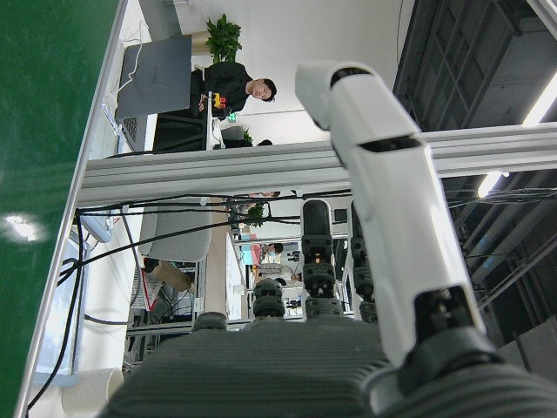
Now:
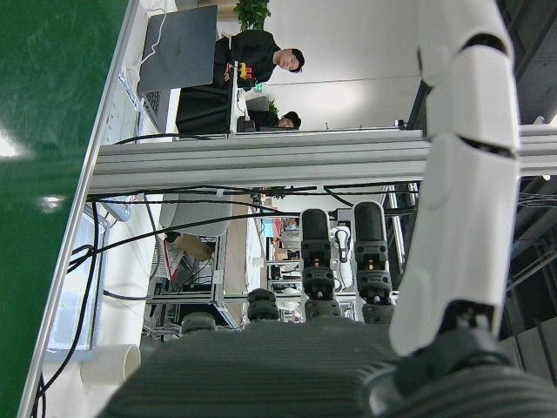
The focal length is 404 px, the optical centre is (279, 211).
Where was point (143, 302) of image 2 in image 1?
[124, 328]
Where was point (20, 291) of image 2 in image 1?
[19, 281]
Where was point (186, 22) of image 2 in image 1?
[162, 51]
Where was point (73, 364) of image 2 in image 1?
[54, 390]
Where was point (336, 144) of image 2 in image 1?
[313, 151]
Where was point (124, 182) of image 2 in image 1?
[109, 194]
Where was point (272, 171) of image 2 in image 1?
[254, 178]
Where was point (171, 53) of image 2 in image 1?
[147, 80]
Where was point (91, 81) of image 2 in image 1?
[81, 91]
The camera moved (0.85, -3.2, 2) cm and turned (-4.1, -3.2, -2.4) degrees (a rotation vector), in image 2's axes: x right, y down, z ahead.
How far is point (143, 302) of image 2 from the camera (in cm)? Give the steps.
Same point in image 1: (124, 328)
Lens distortion: small
Corrected for the turn = (124, 328) rotated by (4.1, 3.2, 2.4) degrees = (148, 289)
Shift in y = 289 − 302 = -13 px
Pixels from centre = 289 − 211 = 78 px
Depth = (focal length × move down − pixels from centre × move ahead) ÷ shift = (404 × (-3.2) − 78 × 2) ÷ (-13) = (-1292.8 − 156) ÷ (-13) = -1448.8 ÷ (-13) = 111.4 cm
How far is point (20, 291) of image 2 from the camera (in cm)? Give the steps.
Same point in image 1: (19, 281)
Lens distortion: small
Corrected for the turn = (19, 281) rotated by (4.1, 3.2, 2.4) degrees = (50, 240)
Shift in y = 240 − 291 = -51 px
Pixels from centre = 240 − 211 = 29 px
Depth = (focal length × move down − pixels from centre × move ahead) ÷ shift = (404 × (-3.2) − 29 × 2) ÷ (-51) = (-1292.8 − 58) ÷ (-51) = -1350.8 ÷ (-51) = 26.5 cm
